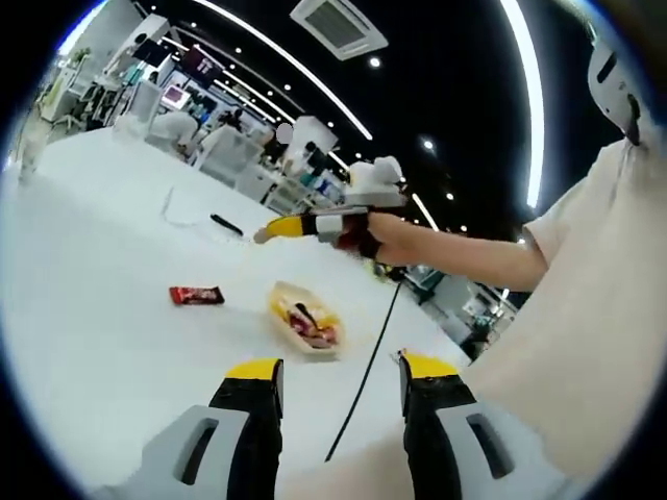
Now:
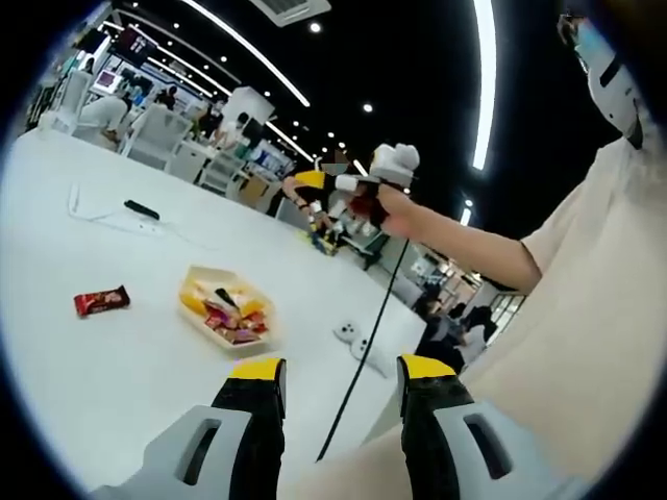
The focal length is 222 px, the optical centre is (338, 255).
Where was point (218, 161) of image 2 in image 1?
[284, 187]
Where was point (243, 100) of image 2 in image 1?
[307, 129]
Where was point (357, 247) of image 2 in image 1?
[414, 282]
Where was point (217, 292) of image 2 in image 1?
[297, 305]
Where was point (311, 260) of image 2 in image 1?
[371, 290]
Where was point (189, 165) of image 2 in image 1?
[256, 187]
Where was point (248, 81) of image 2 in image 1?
[312, 111]
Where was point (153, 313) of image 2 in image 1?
[243, 313]
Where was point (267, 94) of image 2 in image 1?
[330, 124]
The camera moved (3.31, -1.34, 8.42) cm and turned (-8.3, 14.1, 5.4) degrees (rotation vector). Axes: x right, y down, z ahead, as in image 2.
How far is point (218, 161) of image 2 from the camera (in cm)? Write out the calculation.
Match in image 1: (284, 187)
Lens distortion: too large to triangulate
Depth by eye ≈ 243.8 cm
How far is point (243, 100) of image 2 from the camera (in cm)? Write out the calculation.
Match in image 1: (307, 129)
Lens distortion: too large to triangulate
Depth by eye ≈ 386.2 cm
